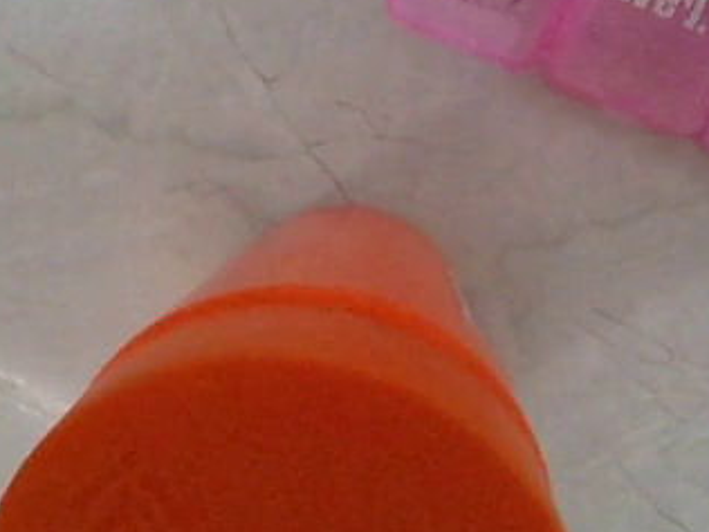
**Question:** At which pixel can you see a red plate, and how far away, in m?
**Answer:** I can't tell, because I don't see any red plate.

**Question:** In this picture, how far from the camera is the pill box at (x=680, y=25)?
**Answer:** Along the camera's viewing axis, the pill box at (x=680, y=25) is 0.143 m out.

